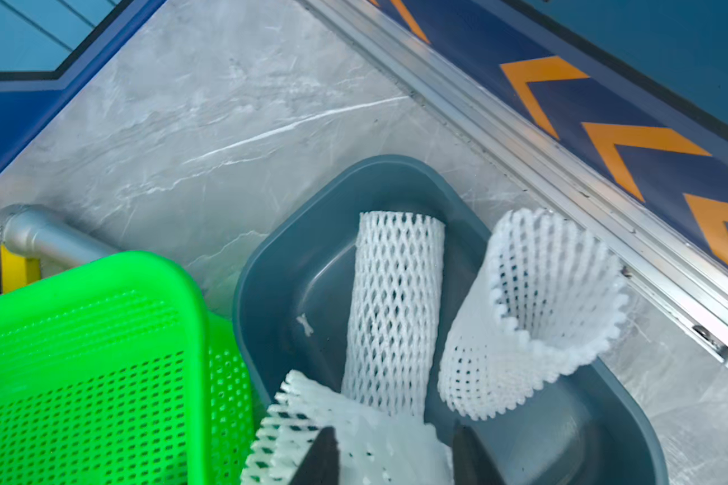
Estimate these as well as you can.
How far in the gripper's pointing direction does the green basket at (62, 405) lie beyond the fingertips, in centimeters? 17.4 centimeters.
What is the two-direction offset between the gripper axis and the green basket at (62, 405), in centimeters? Left by 30.3 centimeters / down by 19.4 centimeters.
